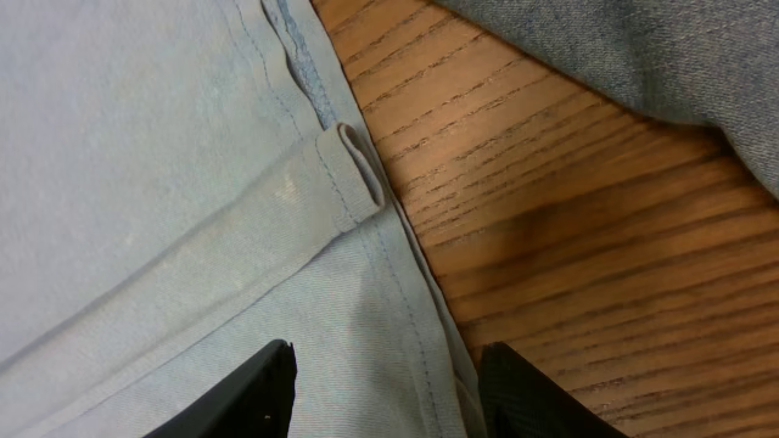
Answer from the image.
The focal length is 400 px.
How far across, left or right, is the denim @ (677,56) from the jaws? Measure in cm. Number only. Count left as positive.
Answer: -7.0
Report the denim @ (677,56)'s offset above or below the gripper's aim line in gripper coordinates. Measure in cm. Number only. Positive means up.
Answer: 6.7
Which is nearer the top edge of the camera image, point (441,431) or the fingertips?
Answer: the fingertips
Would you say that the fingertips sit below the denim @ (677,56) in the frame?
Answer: yes
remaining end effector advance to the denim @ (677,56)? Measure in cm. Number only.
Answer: 3.0
